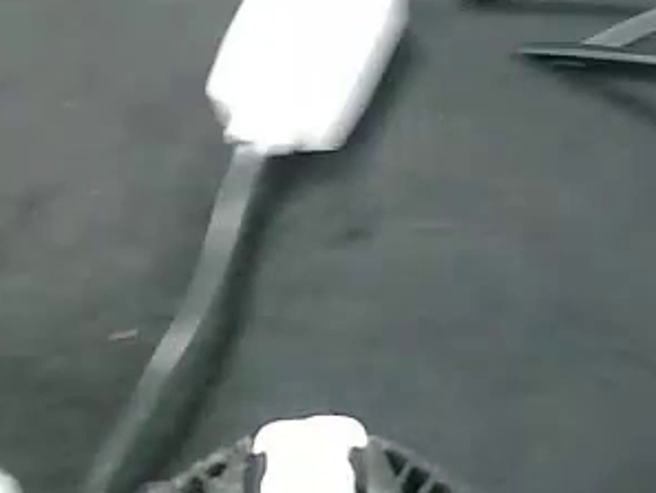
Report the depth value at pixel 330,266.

23.5 cm

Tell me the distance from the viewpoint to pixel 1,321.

24.2 cm

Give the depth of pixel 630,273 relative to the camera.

22.3 cm

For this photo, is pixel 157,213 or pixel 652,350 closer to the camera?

pixel 652,350

